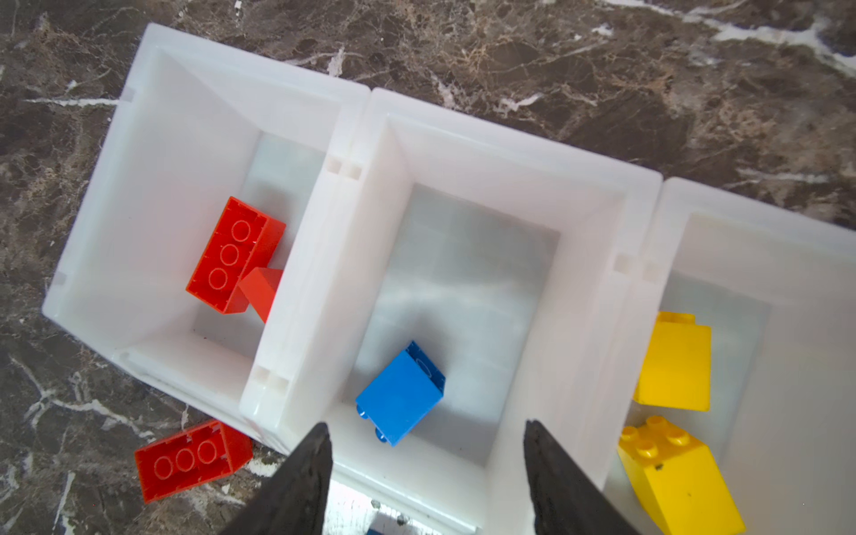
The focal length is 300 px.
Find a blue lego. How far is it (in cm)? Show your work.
Position in the image: (400, 393)
Endpoints: (379, 374), (424, 417)
Size in pixels = sqrt((424 - 379)^2 + (417 - 374)^2) = 62 px
True size ≈ 3.2 cm
Distance = focal length * true size / size in pixels = 300 * 3.2 / 62 = 15.5 cm
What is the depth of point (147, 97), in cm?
14.7
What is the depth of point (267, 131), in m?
0.213
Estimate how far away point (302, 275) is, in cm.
12.6
